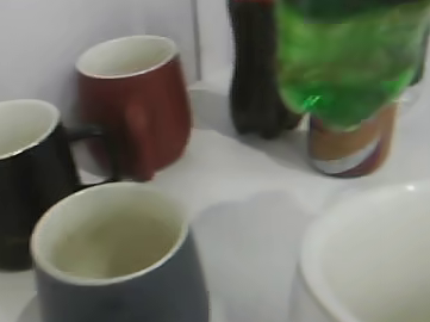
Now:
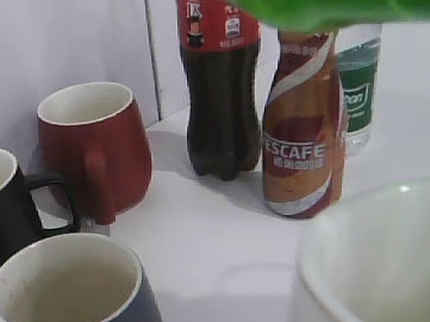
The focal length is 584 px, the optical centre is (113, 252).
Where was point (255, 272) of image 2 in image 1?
[299, 231]
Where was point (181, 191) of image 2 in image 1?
[222, 149]
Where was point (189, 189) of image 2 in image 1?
[231, 146]
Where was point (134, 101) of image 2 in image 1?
[176, 55]
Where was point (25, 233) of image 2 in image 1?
[64, 186]
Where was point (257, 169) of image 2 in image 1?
[302, 128]
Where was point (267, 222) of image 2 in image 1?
[311, 181]
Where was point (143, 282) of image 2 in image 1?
[188, 231]
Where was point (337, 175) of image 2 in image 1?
[386, 135]
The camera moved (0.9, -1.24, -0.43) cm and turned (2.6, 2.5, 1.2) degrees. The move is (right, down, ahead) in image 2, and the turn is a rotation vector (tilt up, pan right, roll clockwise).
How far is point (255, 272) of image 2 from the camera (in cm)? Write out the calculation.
Match in image 1: (299, 231)
Lens distortion: small
Without the rotation = (299, 231) rotated by (-2.6, -2.5, -1.2) degrees = (271, 254)
Shift in y = 254 - 272 = -18 px
Pixels from centre = 254 - 252 = 2 px
Depth = (focal length × move down - pixels from centre × move ahead) / shift = (584 × (-1.24) - 2 × (-0.43)) / (-18) = (-724.16 - (-0.86)) / (-18) = -723.3 / (-18) = 40.2 cm
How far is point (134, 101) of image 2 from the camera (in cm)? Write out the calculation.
Match in image 1: (176, 55)
Lens distortion: small
Without the rotation = (176, 55) rotated by (-2.6, -2.5, -1.2) degrees = (146, 84)
Shift in y = 84 - 101 = -17 px
Pixels from centre = 84 - 252 = -168 px
Depth = (focal length × move down - pixels from centre × move ahead) / shift = (584 × (-1.24) - (-168) × (-0.43)) / (-17) = (-724.16 - 72.24) / (-17) = -796.4 / (-17) = 46.8 cm
